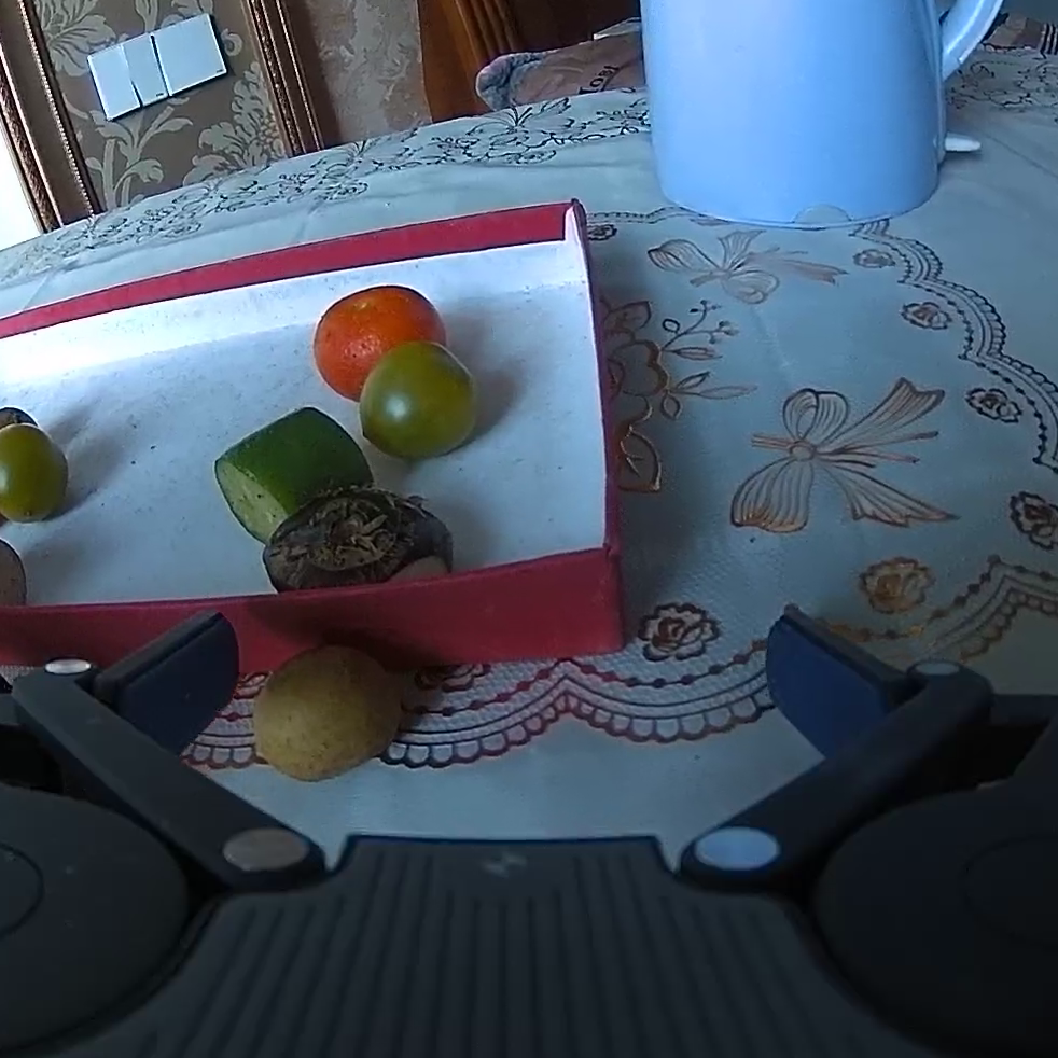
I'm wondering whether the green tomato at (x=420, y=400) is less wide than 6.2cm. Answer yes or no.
yes
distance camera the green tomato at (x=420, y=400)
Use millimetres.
That's 227mm.
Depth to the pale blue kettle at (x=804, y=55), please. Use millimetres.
The pale blue kettle at (x=804, y=55) sits about 303mm away.
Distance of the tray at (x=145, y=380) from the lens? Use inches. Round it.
Approximately 13in.
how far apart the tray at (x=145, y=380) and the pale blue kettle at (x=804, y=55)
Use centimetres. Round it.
About 32cm apart.
